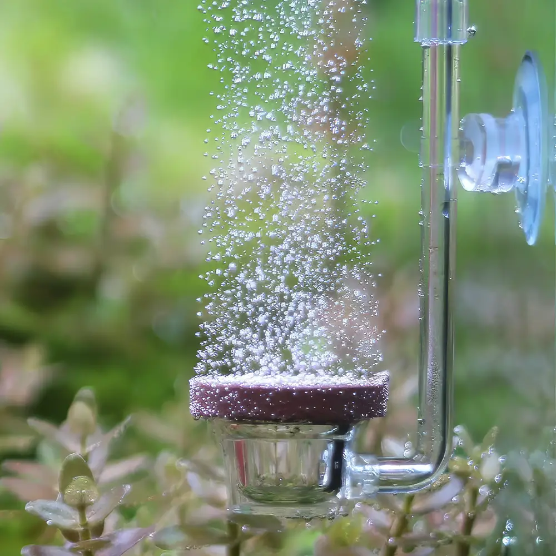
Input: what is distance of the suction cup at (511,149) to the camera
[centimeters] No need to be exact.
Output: 12
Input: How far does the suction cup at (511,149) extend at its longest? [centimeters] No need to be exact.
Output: 2
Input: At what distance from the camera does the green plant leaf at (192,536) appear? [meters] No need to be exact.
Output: 0.12
